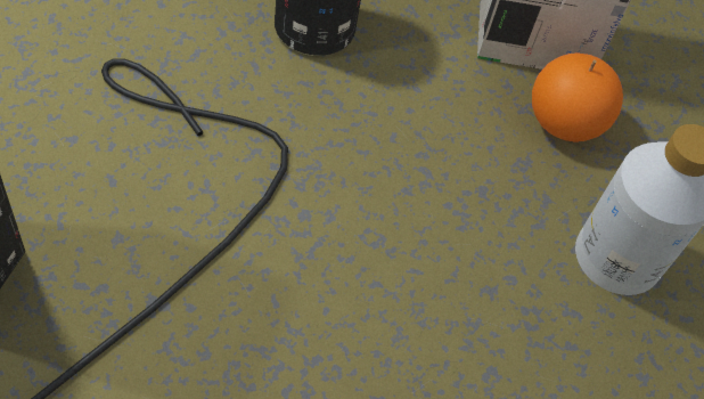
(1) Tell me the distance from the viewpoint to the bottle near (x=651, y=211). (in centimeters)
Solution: 59.1
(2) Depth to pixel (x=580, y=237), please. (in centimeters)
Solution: 67.6
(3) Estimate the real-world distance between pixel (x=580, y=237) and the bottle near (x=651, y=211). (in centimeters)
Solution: 9.1
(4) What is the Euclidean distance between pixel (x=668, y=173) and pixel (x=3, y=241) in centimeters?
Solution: 41.3
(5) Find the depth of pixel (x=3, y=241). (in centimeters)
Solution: 59.1
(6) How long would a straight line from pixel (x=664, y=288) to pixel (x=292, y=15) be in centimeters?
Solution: 33.8
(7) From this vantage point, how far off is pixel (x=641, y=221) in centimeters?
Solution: 60.0
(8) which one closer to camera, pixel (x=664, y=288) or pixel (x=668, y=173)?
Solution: pixel (x=668, y=173)
